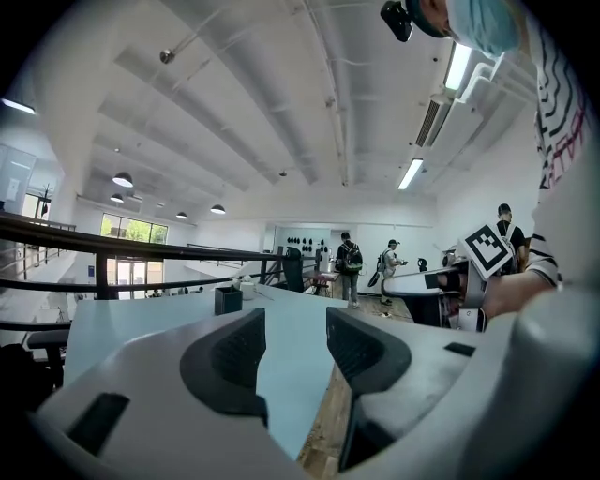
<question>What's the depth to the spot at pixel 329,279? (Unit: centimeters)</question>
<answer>Depth: 200.1 centimeters.</answer>
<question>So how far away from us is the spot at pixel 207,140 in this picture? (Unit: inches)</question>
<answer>Roughly 116.3 inches.</answer>
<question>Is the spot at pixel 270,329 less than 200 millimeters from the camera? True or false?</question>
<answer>False.</answer>
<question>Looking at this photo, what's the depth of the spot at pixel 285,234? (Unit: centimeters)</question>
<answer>Its depth is about 599.6 centimeters.</answer>
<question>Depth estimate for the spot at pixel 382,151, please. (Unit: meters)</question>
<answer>The spot at pixel 382,151 sits about 2.838 meters away.</answer>
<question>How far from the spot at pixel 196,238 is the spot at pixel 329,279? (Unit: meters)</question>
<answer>That's roughly 6.831 meters.</answer>
